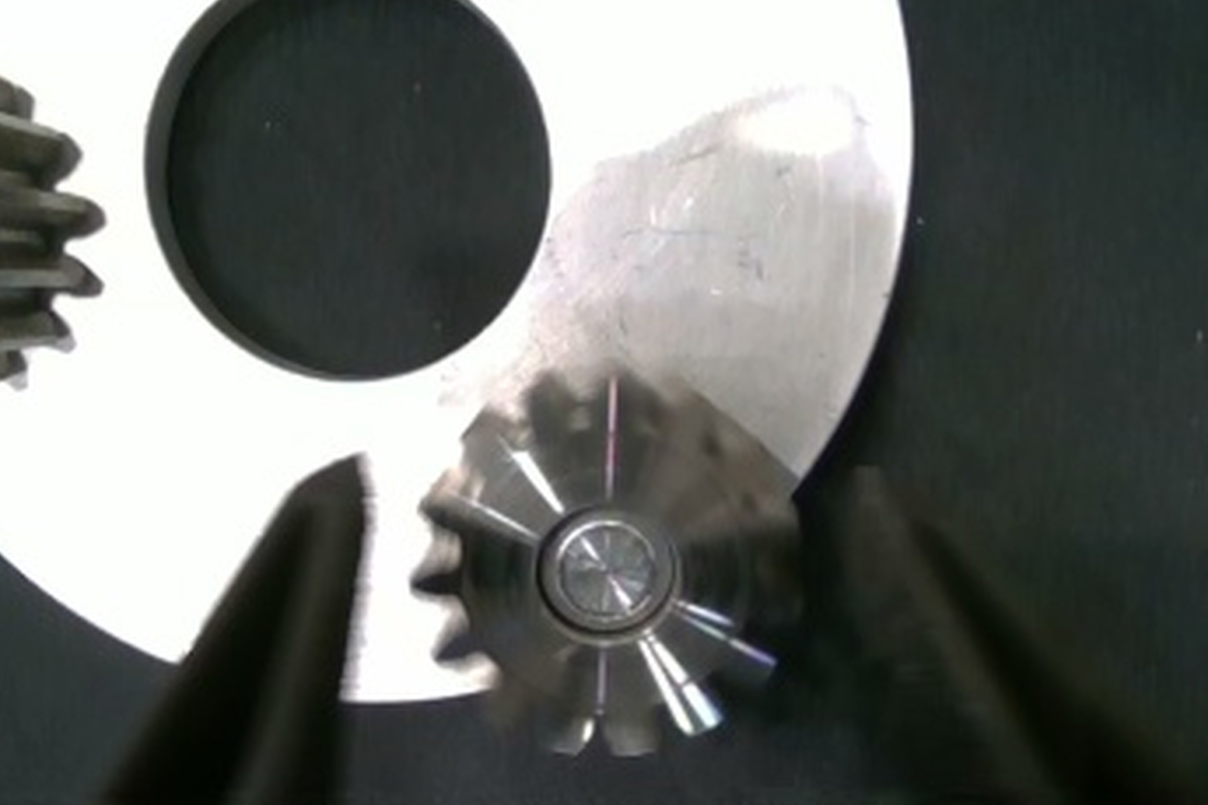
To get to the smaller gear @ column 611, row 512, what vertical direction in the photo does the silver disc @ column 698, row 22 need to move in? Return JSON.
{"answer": "down"}
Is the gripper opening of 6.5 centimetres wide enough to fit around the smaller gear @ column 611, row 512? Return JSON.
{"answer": true}
